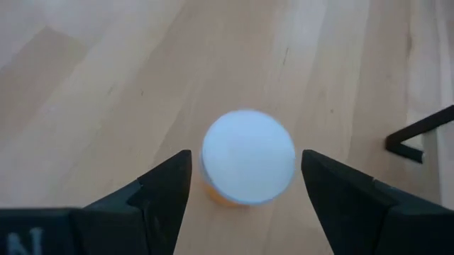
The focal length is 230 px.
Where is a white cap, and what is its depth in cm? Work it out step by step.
Location: (248, 148)
Edges: (247, 110), (247, 204)
Apparent size = 204 - 110 = 94 px
True size ~ 4.5 cm
Distance from the camera = focal length * true size / apparent size = 230 * 4.5 / 94 = 11.0 cm
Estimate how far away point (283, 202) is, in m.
0.163
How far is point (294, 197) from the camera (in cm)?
16.6
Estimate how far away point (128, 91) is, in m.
0.185
